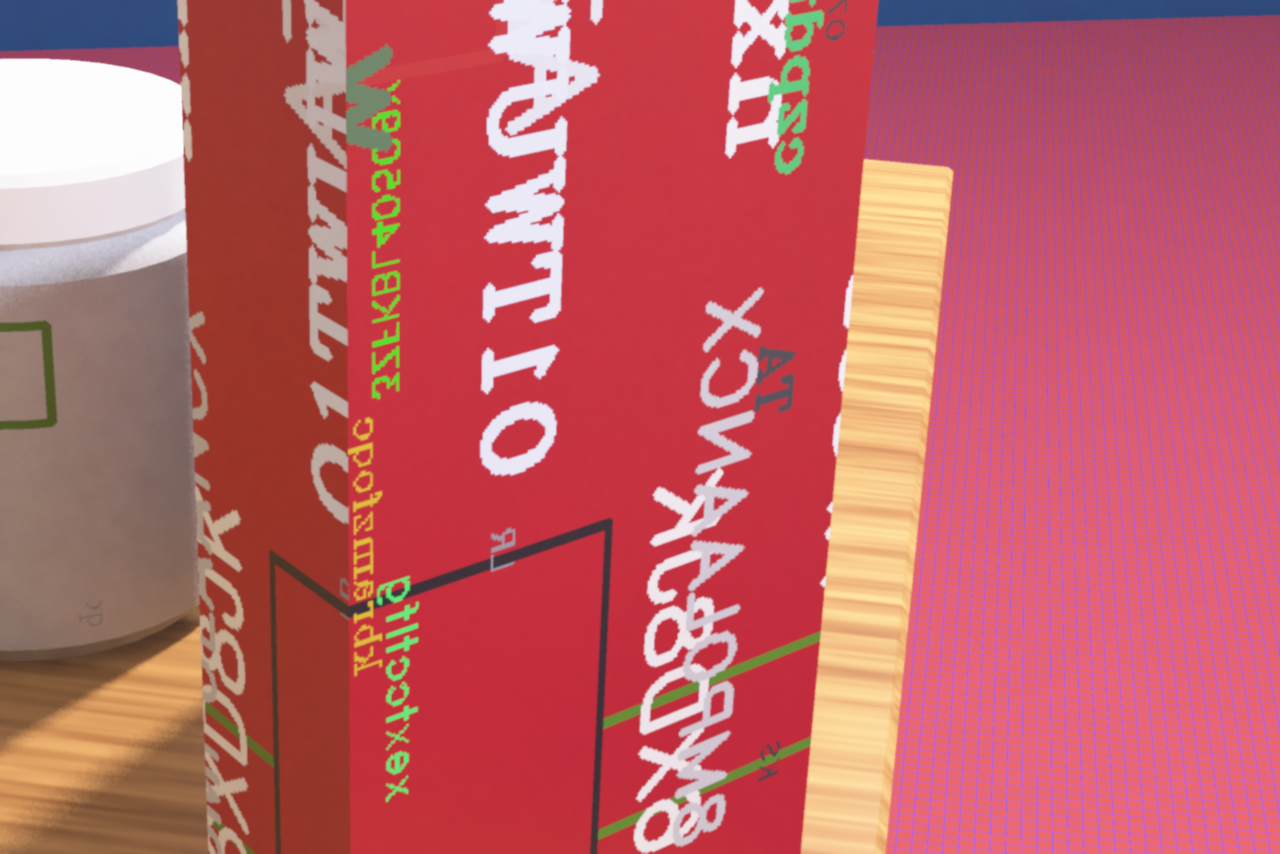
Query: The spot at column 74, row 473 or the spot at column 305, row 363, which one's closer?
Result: the spot at column 305, row 363
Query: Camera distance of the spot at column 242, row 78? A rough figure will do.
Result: 0.30 m
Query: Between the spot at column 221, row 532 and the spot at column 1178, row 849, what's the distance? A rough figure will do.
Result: 1.73 m
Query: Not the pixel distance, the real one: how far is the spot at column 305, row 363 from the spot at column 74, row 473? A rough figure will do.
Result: 0.17 m
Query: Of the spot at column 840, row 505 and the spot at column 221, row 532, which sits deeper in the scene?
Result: the spot at column 840, row 505
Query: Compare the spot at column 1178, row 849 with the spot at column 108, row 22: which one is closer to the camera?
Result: the spot at column 1178, row 849
